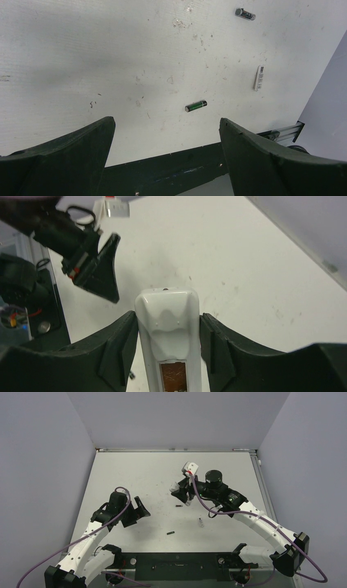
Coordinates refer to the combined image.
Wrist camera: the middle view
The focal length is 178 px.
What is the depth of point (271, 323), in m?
0.437
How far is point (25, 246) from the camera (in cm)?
55.6
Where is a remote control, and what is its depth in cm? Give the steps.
Position in the image: (168, 339)
Edges: (141, 341), (199, 339)
Size in the image = sqrt((199 - 141)**2 + (341 - 339)**2) = 58 px
Actual size ~ 4.5 cm
Distance from the camera = focal length * actual size / size in the image = 178 * 4.5 / 58 = 13.8 cm
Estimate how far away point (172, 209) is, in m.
0.622
